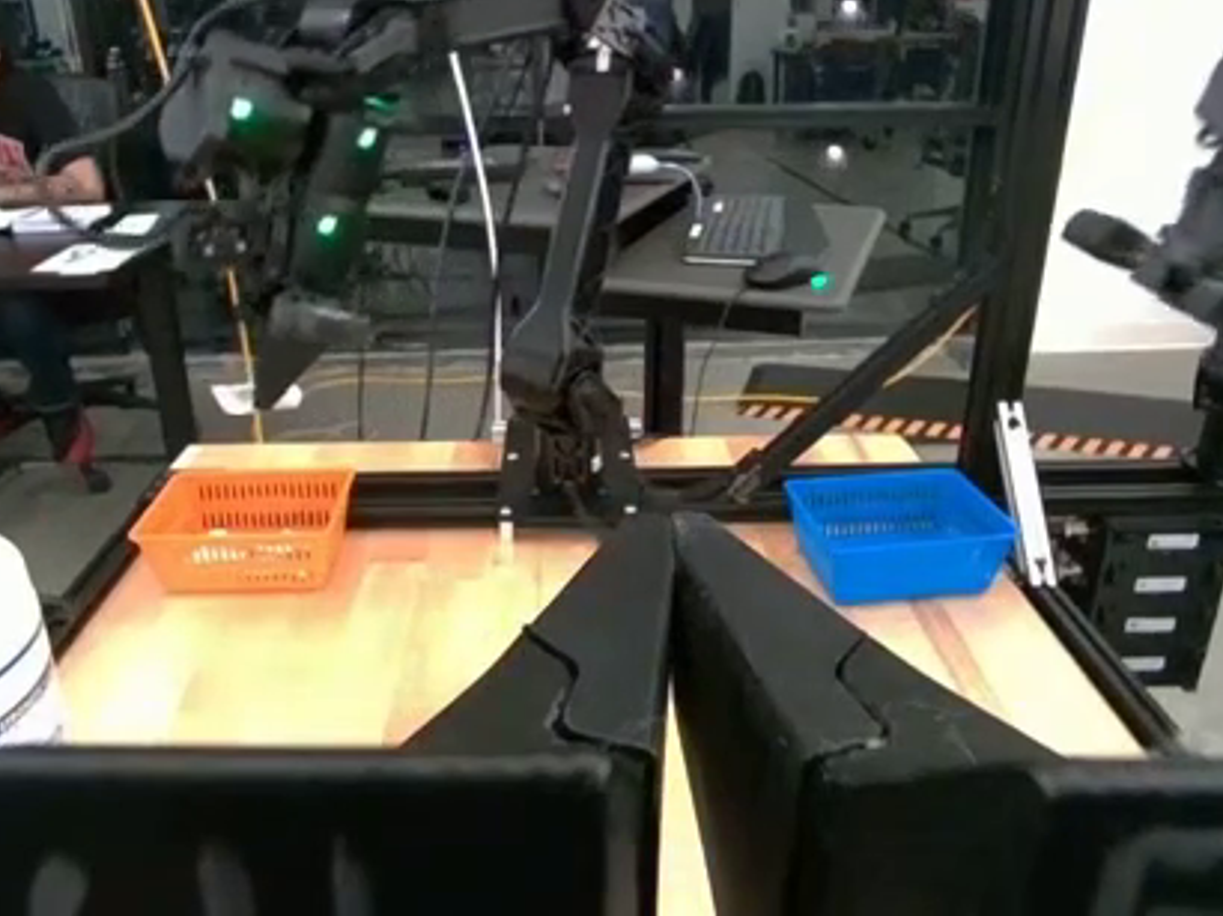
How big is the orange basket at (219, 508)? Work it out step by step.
Physical size: about 15.9 cm
Opposite edges: (132, 534), (344, 529)
Size in pixels = sqrt((344 - 132)^2 + (534 - 529)^2) = 212 px
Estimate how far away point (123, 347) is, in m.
2.592
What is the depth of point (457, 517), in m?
0.838
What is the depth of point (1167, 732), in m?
0.586
